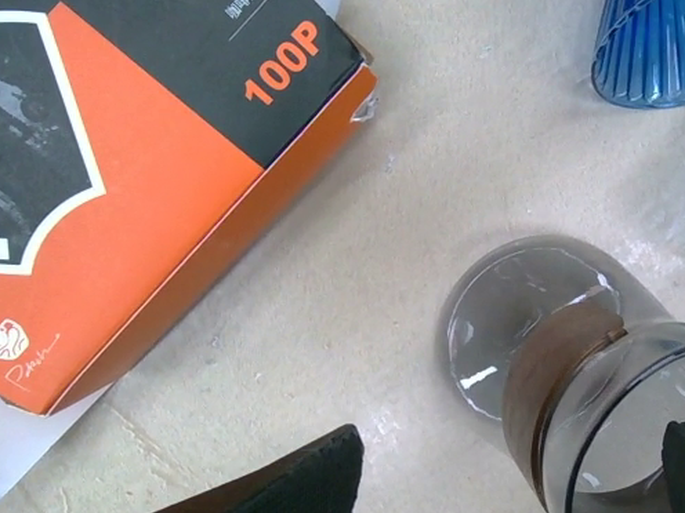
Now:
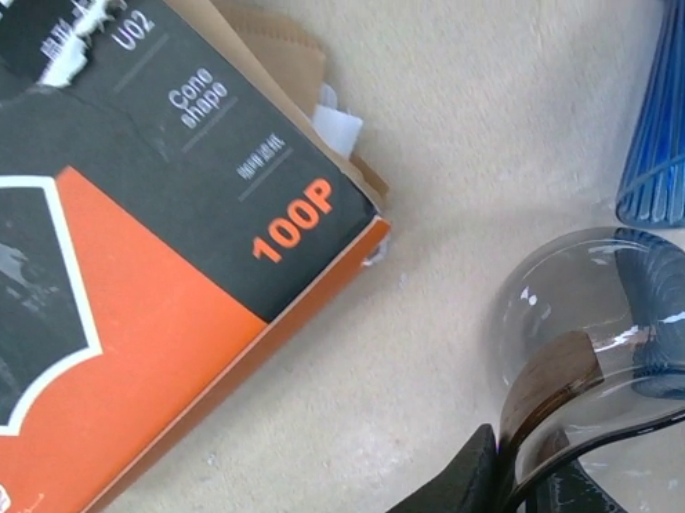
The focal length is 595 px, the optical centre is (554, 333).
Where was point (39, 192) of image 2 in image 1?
[33, 28]
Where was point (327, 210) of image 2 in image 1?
[315, 52]
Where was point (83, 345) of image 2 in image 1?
[87, 185]
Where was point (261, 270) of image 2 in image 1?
[254, 113]
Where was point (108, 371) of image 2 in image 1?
[112, 212]
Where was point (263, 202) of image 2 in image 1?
[251, 43]
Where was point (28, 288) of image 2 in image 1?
[29, 126]
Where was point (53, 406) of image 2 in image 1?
[62, 246]
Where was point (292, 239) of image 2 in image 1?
[282, 82]
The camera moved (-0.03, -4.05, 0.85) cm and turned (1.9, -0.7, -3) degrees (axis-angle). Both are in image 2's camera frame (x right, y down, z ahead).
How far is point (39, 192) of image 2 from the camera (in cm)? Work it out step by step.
Same point in image 1: (33, 28)
Lens distortion: too large to triangulate
Depth ~ 13.0 cm
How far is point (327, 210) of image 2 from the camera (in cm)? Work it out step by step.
Same point in image 1: (315, 52)
Lens distortion: small
With the camera's turn undone = (315, 52) rotated by (-1.9, 0.7, 3) degrees = (341, 65)
Shift in y = 65 - 210 = -145 px
Pixels from centre = 65 - 333 = -268 px
Depth = (focal length * move down - pixels from centre * move ahead) / shift = (595 * (-4.05) - (-268) * 0.85) / (-145) = (-2409.75 - (-227.8)) / (-145) = -2181.95 / (-145) = 15.0 cm
